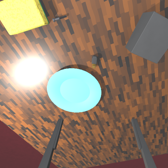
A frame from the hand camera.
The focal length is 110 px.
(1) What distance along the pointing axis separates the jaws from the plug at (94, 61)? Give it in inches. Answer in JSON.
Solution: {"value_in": 8.4}
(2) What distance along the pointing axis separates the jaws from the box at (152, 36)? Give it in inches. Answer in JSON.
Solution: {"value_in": 7.2}
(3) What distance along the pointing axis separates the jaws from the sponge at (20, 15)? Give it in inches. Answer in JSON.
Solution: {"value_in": 8.3}
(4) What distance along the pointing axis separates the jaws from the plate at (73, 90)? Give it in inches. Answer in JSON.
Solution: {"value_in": 8.1}
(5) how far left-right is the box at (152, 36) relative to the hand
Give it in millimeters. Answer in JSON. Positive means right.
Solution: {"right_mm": 124}
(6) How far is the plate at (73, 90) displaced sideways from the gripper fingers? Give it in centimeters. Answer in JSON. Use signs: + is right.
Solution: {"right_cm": -8.2}
